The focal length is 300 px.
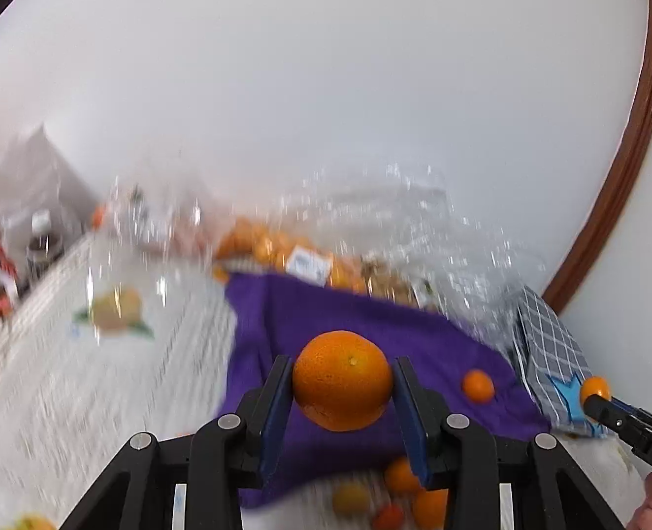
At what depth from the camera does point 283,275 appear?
347 millimetres

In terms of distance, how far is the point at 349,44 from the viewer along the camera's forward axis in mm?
363

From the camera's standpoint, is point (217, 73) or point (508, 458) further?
point (217, 73)

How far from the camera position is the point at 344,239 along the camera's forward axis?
463mm

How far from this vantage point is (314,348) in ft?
0.369

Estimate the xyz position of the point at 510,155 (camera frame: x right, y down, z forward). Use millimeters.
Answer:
(346, -215, 472)

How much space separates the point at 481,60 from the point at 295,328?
51.3cm

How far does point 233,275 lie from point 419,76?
1.334ft

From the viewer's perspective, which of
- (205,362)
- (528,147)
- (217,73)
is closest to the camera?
(205,362)

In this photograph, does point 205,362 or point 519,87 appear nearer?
point 205,362

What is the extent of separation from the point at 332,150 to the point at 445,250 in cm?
23.6

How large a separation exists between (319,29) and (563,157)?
54.3cm

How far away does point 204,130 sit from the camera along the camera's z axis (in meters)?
0.409

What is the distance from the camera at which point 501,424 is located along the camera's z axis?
27.6 cm

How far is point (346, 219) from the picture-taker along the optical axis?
46.7 cm

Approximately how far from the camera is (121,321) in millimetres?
232

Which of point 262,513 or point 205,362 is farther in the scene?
point 205,362

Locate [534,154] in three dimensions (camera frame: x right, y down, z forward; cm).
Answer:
(41.0, -22.9, 47.1)

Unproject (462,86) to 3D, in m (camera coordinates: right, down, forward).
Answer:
(0.220, -0.303, 0.404)

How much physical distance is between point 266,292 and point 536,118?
0.573 meters

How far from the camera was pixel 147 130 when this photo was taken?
1.281 ft

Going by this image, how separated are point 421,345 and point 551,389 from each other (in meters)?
0.246

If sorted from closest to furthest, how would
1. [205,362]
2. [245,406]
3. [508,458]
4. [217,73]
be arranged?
[508,458] → [245,406] → [205,362] → [217,73]
